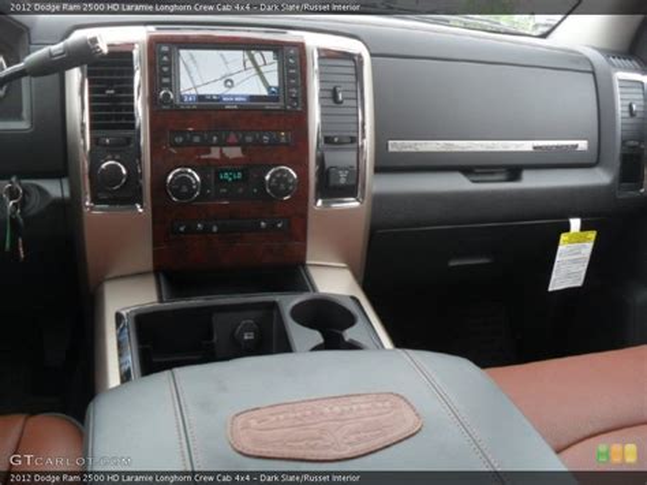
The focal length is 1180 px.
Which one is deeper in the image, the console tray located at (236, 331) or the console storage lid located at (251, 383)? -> The console tray
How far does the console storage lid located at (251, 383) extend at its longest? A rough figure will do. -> ~0.4 m
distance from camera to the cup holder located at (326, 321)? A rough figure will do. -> ~1.4 m
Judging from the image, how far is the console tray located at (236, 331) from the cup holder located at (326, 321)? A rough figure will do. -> ~0.1 m
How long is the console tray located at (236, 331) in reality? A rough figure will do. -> ~0.3 m
